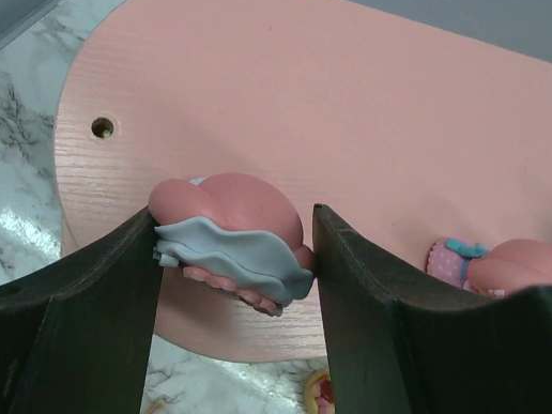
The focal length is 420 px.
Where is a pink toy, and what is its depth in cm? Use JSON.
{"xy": [241, 220], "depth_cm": 12.2}
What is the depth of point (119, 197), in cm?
15.7
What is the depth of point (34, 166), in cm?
48.0
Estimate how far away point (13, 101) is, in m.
0.491
